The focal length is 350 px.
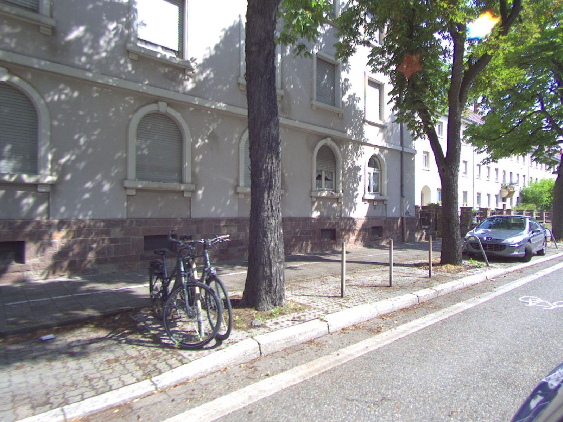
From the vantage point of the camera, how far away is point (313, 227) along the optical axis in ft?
38.4

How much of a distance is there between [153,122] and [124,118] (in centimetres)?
73

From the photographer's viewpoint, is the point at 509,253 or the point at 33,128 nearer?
the point at 33,128

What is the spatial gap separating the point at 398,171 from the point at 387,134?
1.66 metres

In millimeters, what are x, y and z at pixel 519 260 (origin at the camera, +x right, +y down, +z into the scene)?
(7621, 1515, 11423)

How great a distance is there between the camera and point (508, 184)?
137ft

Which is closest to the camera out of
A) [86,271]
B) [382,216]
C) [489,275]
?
[86,271]

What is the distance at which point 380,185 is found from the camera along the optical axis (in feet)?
48.5

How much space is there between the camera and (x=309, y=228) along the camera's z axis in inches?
458

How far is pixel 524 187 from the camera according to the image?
4705cm

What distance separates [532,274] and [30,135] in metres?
11.6

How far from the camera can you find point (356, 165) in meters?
13.4

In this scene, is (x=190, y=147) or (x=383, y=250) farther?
(x=383, y=250)

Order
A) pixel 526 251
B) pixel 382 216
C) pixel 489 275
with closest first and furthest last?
1. pixel 489 275
2. pixel 526 251
3. pixel 382 216

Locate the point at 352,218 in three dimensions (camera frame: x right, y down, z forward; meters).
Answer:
(2.65, 0.28, 13.13)

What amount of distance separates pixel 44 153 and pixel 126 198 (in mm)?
1766

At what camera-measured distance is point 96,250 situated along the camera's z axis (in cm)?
730

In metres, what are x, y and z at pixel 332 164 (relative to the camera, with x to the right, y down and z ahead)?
(1.86, -1.62, 12.70)

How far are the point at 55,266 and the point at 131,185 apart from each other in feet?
7.12

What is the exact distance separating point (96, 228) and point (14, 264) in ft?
4.96

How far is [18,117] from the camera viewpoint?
653cm

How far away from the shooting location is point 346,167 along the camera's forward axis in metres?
13.0
